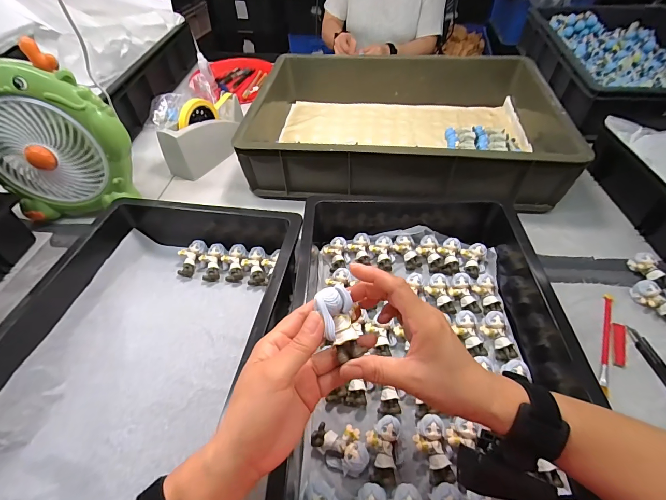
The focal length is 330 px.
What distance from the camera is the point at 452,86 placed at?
798 mm

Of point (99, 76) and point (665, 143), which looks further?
point (99, 76)

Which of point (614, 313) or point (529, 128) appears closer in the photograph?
point (614, 313)

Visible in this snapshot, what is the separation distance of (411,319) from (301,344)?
8.9cm

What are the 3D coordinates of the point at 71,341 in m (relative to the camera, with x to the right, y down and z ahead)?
(-0.346, 0.121, 0.441)

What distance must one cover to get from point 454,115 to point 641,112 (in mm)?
354

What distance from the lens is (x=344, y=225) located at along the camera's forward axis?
1.882ft

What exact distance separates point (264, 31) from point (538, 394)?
2.339 m

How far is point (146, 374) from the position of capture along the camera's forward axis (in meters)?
0.415

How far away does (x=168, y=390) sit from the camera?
404 millimetres

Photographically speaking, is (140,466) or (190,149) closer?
(140,466)

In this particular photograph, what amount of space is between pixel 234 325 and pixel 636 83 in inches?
37.88

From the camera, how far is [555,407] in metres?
0.258

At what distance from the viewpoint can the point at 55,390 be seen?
16.24 inches

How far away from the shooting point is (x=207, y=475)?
207 mm

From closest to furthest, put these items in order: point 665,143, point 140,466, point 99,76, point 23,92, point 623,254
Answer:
point 140,466 < point 23,92 < point 623,254 < point 665,143 < point 99,76

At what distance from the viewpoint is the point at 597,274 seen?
1.715ft

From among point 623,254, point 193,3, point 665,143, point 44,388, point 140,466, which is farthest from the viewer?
point 193,3

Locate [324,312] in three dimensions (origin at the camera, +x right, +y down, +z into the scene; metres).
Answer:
(-0.006, 0.050, 0.267)

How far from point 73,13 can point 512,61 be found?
108.7cm

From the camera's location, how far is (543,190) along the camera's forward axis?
1.878 ft

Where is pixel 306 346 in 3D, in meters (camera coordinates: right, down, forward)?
(-0.020, 0.071, 0.246)

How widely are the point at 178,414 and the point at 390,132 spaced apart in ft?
2.244
